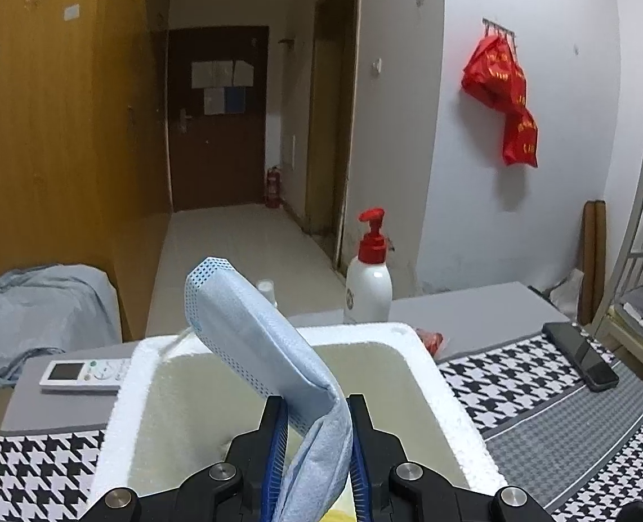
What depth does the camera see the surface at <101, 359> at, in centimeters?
38.3 centimeters

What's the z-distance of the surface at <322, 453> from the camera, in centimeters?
8.4 centimeters

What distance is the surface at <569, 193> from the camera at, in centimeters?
168.4 centimeters

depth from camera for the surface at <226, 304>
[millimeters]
117 millimeters

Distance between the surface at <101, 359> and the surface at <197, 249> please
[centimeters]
240.2 centimeters

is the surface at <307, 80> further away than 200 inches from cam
no

